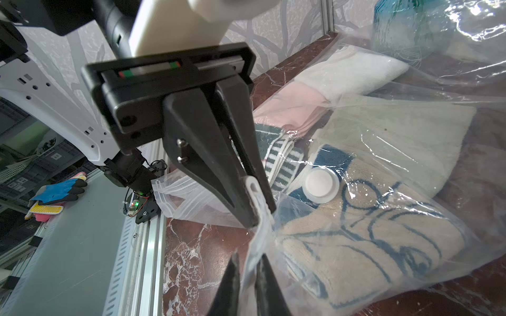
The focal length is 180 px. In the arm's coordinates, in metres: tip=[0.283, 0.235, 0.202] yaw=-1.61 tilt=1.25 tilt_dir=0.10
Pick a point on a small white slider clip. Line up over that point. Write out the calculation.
Small white slider clip: at (252, 189)
Going straight down, the gripper lands at: (249, 260)
Error right in the image ≈ 0.007 m
Error up in the image ≈ 0.034 m
Image right, in the arm's axes = (cos(yaw), sin(yaw)) = (cos(-1.61), sin(-1.61)) = (-0.039, -0.999)
Image up, in the arm's axes = (-sin(yaw), cos(yaw)) = (0.999, -0.039)
Move = error right · image right + error up · image up = 0.007 · (-0.039, -0.999) + 0.034 · (0.999, -0.039) = (0.034, -0.008) m
New position = tip + move = (0.283, 0.235) + (0.034, -0.008) = (0.317, 0.227) m
Distance to move = √(0.034² + (-0.008)²) = 0.035 m
Lined up before moving (within 0.02 m)? 0.035 ≥ 0.02, so no
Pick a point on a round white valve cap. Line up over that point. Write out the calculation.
Round white valve cap: at (321, 184)
Going straight down, the gripper lands at: (249, 260)
Error right in the image ≈ 0.057 m
Error up in the image ≈ 0.128 m
Image right, in the arm's axes = (cos(yaw), sin(yaw)) = (cos(-1.61), sin(-1.61)) = (-0.039, -0.999)
Image up, in the arm's axes = (-sin(yaw), cos(yaw)) = (0.999, -0.039)
Move = error right · image right + error up · image up = 0.057 · (-0.039, -0.999) + 0.128 · (0.999, -0.039) = (0.126, -0.062) m
New position = tip + move = (0.283, 0.235) + (0.126, -0.062) = (0.409, 0.173) m
Distance to move = √(0.126² + (-0.062)²) = 0.140 m
Lined up before moving (within 0.02 m)? 0.140 ≥ 0.02, so no
